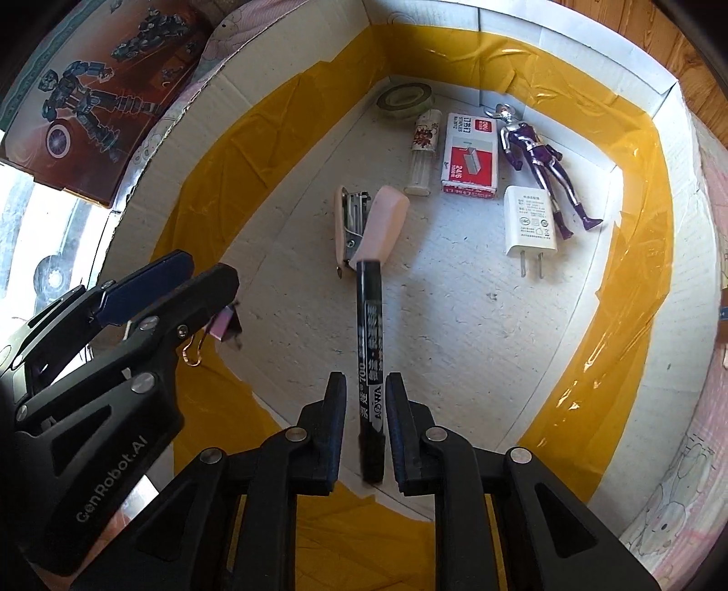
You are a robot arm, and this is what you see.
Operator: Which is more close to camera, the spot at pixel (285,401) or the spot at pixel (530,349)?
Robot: The spot at pixel (530,349).
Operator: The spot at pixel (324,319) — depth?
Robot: 18.9 centimetres.
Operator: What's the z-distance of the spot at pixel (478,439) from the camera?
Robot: 15.2 centimetres.
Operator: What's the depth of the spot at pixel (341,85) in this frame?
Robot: 16.4 centimetres.
